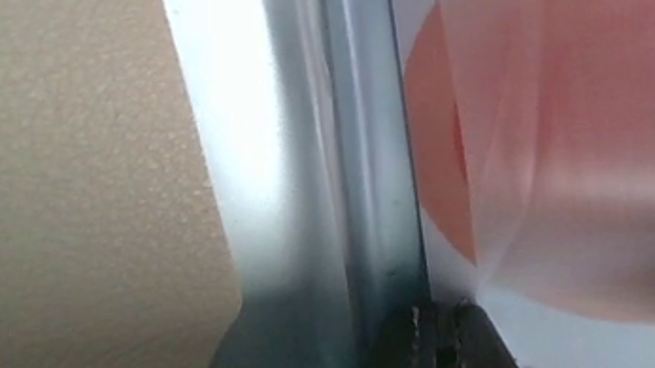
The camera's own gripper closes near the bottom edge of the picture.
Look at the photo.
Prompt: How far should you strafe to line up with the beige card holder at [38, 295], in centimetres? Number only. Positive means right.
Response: -3.4

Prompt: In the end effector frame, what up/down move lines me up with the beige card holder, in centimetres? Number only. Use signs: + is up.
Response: 3.0

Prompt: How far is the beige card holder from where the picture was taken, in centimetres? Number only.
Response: 6.1

